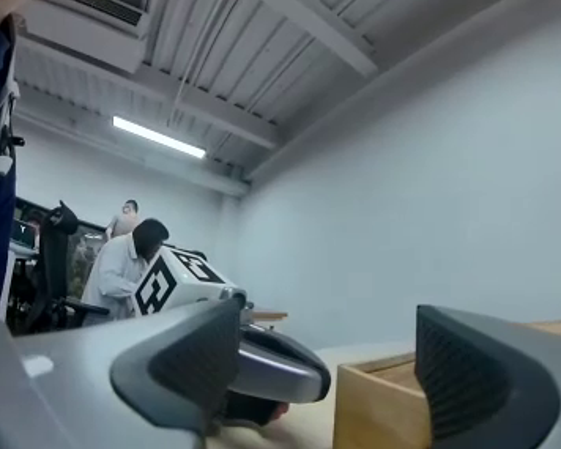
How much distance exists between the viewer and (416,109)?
1.384 meters

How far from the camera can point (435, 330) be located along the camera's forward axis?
0.230 feet

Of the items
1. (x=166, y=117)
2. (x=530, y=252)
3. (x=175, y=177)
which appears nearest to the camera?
(x=530, y=252)

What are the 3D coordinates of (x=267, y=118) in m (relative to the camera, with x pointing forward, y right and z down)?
(3.057, -0.215, -1.433)

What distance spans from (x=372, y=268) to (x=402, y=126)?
1056mm

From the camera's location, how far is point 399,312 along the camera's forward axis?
1272mm

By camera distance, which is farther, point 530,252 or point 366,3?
point 366,3

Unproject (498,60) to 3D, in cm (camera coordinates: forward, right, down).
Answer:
(84.9, 130.9, -98.2)

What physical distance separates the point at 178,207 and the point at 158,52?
2461mm

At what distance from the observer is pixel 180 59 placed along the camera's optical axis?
7.169 feet

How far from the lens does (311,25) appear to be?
143.5cm

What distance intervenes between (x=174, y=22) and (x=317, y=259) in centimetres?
261.2

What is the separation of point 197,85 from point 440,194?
287.0 cm

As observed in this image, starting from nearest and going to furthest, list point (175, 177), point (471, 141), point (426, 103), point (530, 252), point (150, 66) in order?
point (530, 252)
point (471, 141)
point (426, 103)
point (150, 66)
point (175, 177)

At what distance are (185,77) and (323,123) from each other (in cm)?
151.2

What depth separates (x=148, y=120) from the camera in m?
3.251

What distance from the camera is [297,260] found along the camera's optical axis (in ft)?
7.513

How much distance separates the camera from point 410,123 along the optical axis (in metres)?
1.421

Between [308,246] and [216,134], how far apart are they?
95.51 inches

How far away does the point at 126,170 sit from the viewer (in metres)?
3.639

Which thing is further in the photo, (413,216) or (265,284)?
(265,284)

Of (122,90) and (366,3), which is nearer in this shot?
(366,3)

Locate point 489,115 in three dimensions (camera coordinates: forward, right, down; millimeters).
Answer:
(926, 1168, -594)
